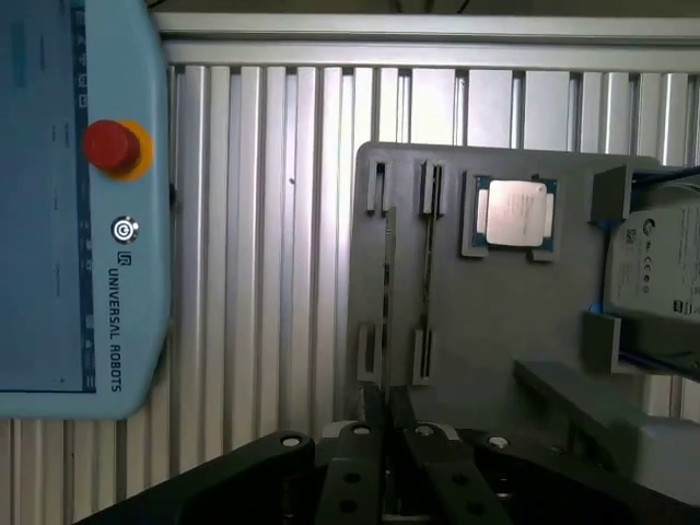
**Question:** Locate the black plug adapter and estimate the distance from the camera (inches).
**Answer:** This photo doesn't show any black plug adapter.

**Question:** Find a processor chip. Give the pixel, then the depth in inches.
**Answer:** (x=514, y=213), 11.0 in

